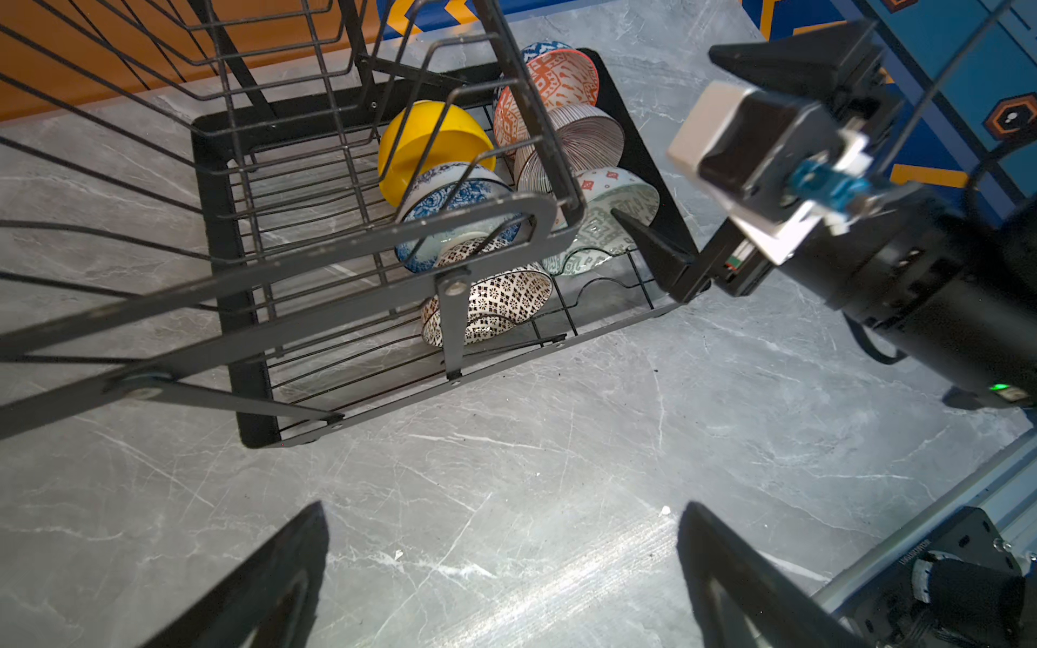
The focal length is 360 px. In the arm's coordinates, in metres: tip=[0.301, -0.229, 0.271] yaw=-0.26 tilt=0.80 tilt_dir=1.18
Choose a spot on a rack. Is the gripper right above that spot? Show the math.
Rack: at (322, 390)
Spot straight below the gripper: (466, 471)
Offset right in the picture ≈ -0.134 m
Offset up in the picture ≈ 0.068 m
Picture right, in the arm's axes = (cos(yaw), sin(yaw)) = (cos(-0.26), sin(-0.26)) = (0.966, -0.257)
Picture up, in the arm's axes = (-sin(yaw), cos(yaw)) = (0.257, 0.966)
Move = offset right × picture right + offset up × picture up = -0.134 × (0.966, -0.257) + 0.068 × (0.257, 0.966) = (-0.112, 0.100) m
Target = tip + move = (0.301, -0.229) + (-0.112, 0.100) = (0.189, -0.129) m
Length of the move = √((-0.112)² + 0.100²) = 0.150 m
Lined up (within 0.02 m)? 0.150 ≥ 0.02, so no
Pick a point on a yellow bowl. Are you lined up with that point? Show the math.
Yellow bowl: at (462, 142)
Spot straight below the gripper: (466, 471)
Offset right in the picture ≈ -0.014 m
Offset up in the picture ≈ 0.256 m
Picture right, in the arm's axes = (cos(yaw), sin(yaw)) = (cos(-0.26), sin(-0.26)) = (0.966, -0.257)
Picture up, in the arm's axes = (-sin(yaw), cos(yaw)) = (0.257, 0.966)
Move = offset right × picture right + offset up × picture up = -0.014 × (0.966, -0.257) + 0.256 × (0.257, 0.966) = (0.052, 0.251) m
Target = tip + move = (0.301, -0.229) + (0.052, 0.251) = (0.353, 0.022) m
Length of the move = √(0.052² + 0.251²) = 0.256 m
Lined up (within 0.02 m)? 0.256 ≥ 0.02, so no
